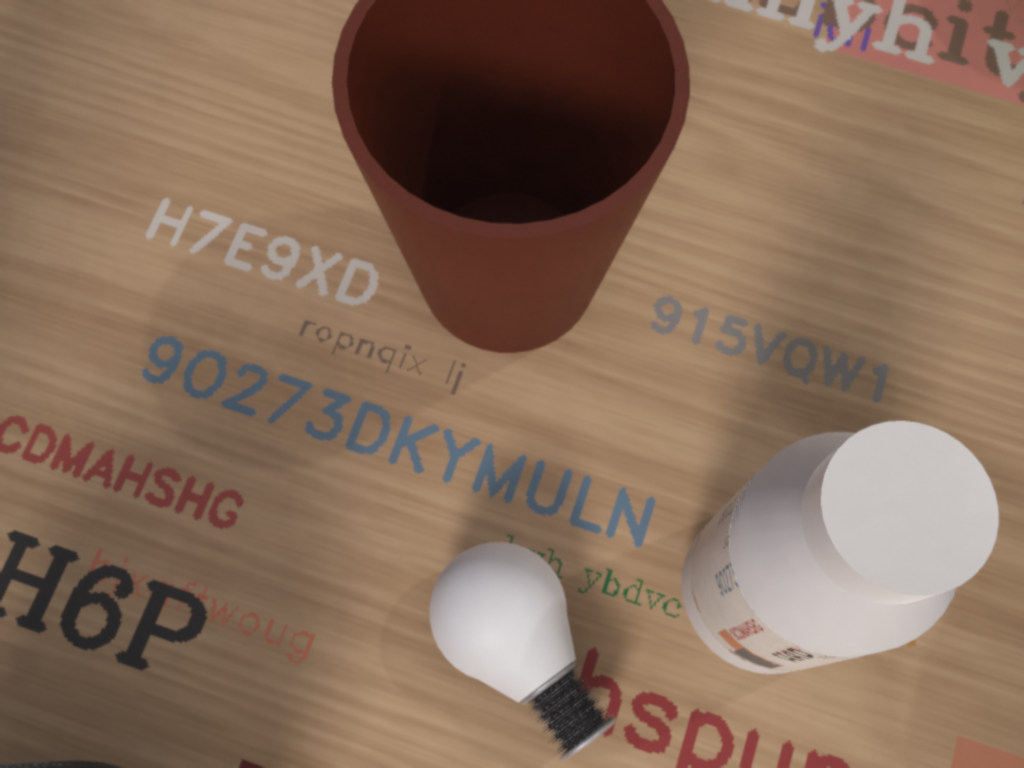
the bulb located at [516, 637] depth estimate - 253 mm.
lens-to-cup located at [510, 147] distance - 298 mm.
dist the bottle located at [840, 548] to the cup located at [510, 147] - 156 mm.
the bottle located at [840, 548] camera range - 184 mm.
the surface at [591, 91] camera depth - 265 mm.
lens-to-surface at [443, 56] distance - 259 mm.
the surface at [640, 155] depth (from camera) - 250 mm.
